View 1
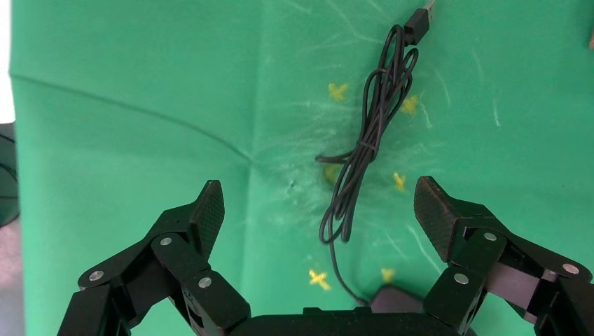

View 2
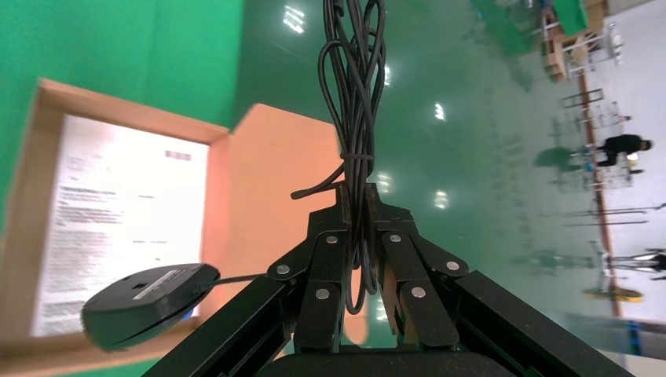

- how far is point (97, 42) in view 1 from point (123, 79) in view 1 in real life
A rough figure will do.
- Around 0.03 metres.
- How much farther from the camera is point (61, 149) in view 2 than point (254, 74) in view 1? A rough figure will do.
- 0.13 metres.
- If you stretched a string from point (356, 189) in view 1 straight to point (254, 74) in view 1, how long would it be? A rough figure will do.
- Around 0.11 metres.
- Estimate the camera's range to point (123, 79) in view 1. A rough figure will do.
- Around 0.21 metres.
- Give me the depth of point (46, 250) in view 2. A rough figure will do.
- Around 0.33 metres.
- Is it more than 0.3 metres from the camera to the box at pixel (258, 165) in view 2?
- Yes.
